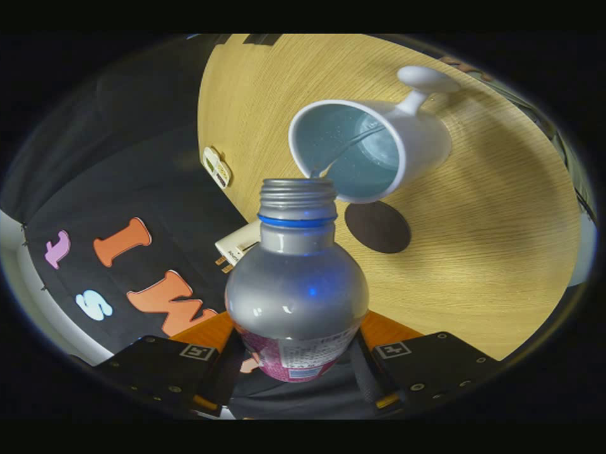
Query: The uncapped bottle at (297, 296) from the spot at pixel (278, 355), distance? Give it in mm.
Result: They're about 43 mm apart.
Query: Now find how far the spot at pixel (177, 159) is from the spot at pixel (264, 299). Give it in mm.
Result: Around 704 mm.
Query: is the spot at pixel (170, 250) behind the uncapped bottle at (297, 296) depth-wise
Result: yes
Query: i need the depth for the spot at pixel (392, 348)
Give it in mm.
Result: That's 71 mm.
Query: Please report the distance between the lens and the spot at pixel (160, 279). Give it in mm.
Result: Its depth is about 522 mm.
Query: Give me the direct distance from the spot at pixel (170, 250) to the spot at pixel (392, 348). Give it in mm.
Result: My estimate is 664 mm.
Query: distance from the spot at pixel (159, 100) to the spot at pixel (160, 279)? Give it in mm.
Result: ~687 mm
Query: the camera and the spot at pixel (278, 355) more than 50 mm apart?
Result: yes
